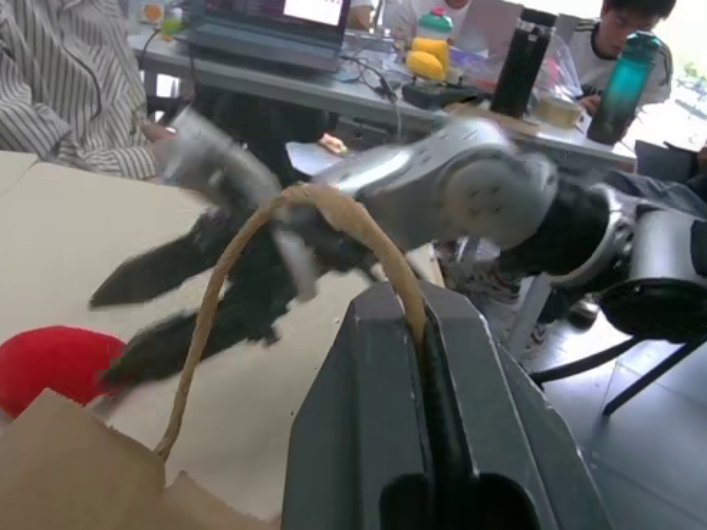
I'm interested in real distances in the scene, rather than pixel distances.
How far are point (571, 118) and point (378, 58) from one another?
0.462 meters

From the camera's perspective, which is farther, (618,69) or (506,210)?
(618,69)

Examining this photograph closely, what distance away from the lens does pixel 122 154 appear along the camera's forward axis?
104.7cm

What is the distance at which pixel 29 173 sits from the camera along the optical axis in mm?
627

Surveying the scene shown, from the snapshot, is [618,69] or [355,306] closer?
[355,306]

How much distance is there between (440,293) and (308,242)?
0.626 ft

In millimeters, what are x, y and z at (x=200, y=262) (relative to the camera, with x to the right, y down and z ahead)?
(-79, -2, 291)

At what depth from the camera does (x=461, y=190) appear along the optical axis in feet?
1.016

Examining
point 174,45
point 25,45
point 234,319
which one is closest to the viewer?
point 234,319

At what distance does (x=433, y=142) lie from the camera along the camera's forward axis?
1.068 feet

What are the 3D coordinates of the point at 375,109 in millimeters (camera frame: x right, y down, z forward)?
(41, -304, 1108)

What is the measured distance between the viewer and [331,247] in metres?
0.280

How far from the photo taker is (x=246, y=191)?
0.272 metres

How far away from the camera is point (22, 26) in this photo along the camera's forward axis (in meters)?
0.842

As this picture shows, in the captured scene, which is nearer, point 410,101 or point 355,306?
point 355,306

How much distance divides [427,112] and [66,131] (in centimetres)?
65.5

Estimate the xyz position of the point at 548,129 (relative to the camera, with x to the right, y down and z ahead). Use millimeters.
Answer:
(397, -278, 1172)

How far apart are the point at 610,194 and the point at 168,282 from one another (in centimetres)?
27.3

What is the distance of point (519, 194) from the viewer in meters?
0.318

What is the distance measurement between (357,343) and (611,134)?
1221 mm

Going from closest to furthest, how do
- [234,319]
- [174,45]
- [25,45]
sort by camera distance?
[234,319], [25,45], [174,45]

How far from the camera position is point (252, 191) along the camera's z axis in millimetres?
274
